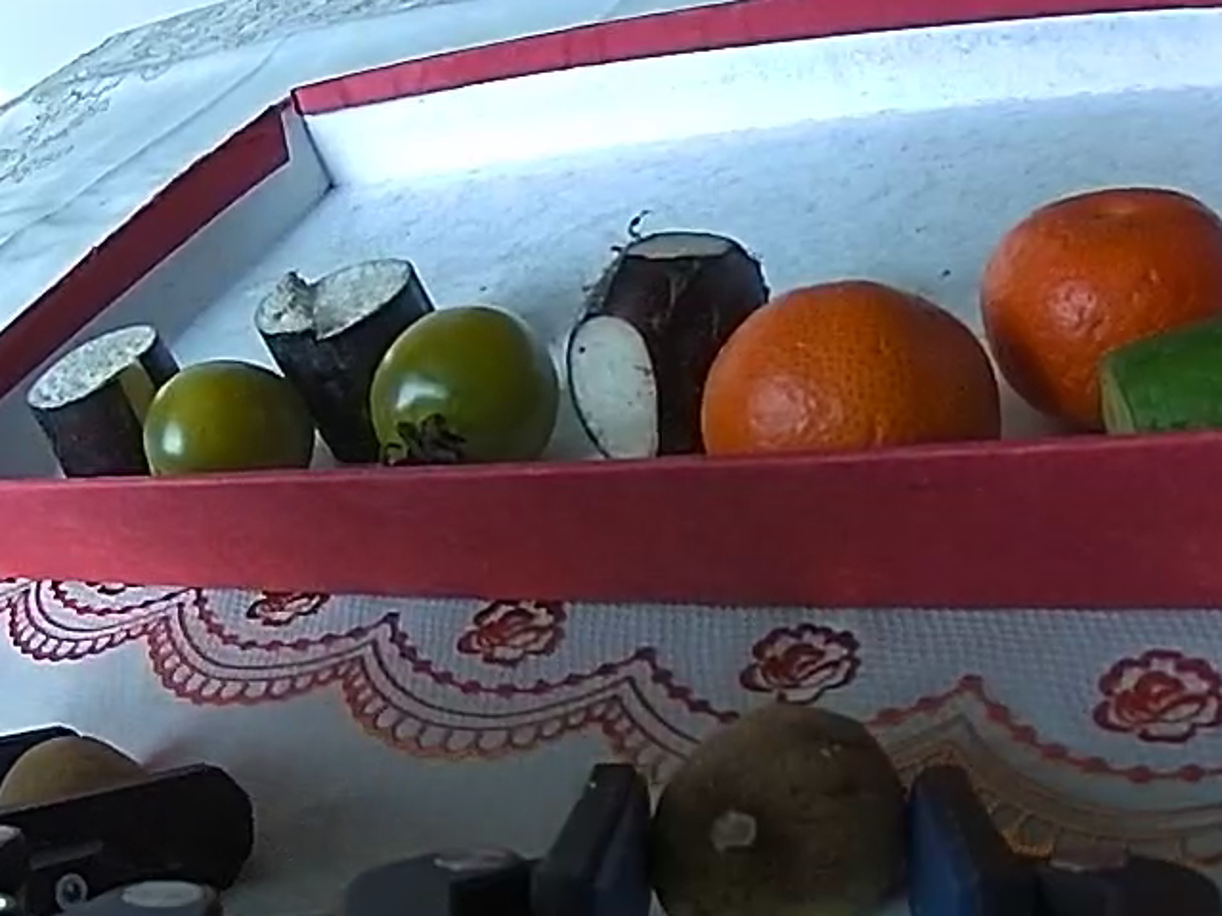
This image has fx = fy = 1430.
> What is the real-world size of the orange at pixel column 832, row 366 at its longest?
Probably 40 millimetres.
